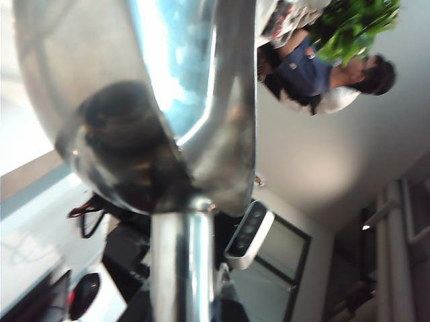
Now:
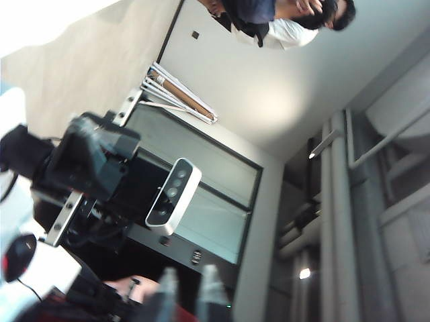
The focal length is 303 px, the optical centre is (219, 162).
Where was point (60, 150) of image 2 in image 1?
moved
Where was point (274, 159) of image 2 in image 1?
[323, 228]
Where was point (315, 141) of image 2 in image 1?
[369, 212]
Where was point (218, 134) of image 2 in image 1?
[264, 198]
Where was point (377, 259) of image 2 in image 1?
out of view
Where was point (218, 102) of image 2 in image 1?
[265, 167]
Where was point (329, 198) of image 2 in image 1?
[387, 276]
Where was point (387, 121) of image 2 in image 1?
out of view
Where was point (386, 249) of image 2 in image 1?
out of view
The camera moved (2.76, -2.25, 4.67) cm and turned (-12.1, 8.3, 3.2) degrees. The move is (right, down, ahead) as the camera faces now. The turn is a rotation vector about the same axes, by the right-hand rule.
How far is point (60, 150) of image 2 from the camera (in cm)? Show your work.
Same point in image 1: it moved, so can't triangulate
Depth ~ 26.0 cm
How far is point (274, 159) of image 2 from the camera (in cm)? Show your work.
Same point in image 1: (323, 228)
Lens distortion: small
Without the rotation = (323, 228) rotated by (12.1, -8.3, -3.2) degrees = (276, 157)
Shift in x = 276 - 274 = 2 px, too small to triangulate
Depth ~ 510.5 cm
